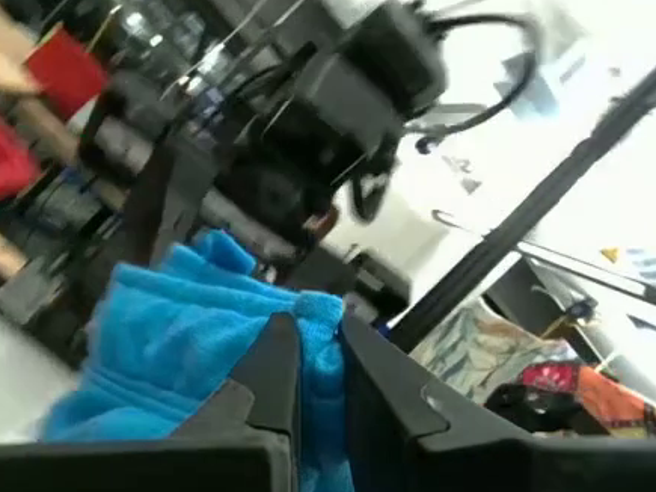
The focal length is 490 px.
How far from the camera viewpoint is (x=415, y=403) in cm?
6.9

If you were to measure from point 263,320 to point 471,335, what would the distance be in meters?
2.885

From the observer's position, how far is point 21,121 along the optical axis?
1744mm

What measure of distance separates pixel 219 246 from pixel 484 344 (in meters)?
2.803

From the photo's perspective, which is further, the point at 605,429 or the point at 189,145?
the point at 605,429

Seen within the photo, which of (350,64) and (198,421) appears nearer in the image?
(198,421)

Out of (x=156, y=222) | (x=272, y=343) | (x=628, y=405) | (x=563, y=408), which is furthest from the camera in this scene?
(x=628, y=405)

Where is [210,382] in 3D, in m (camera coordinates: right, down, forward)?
(-0.028, 0.032, 0.111)

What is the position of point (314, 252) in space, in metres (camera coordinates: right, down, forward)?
(-0.008, 0.004, 0.271)

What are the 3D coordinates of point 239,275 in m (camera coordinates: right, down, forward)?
(-0.023, 0.008, 0.124)

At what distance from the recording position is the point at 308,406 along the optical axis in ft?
0.320

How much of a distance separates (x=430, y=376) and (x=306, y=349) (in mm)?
31

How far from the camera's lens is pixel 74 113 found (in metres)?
1.922

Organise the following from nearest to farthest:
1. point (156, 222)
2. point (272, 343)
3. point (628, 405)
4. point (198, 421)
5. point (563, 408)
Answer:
point (198, 421)
point (272, 343)
point (156, 222)
point (563, 408)
point (628, 405)

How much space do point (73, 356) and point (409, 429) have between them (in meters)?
0.649

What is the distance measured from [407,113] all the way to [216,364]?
19.7cm

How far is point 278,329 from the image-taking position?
97 millimetres

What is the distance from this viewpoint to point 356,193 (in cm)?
26.0

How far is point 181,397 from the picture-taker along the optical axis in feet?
0.370

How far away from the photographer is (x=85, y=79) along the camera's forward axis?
193.9cm

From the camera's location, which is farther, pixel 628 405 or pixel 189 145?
pixel 628 405

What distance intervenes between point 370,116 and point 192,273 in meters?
0.155

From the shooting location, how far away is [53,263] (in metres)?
0.691
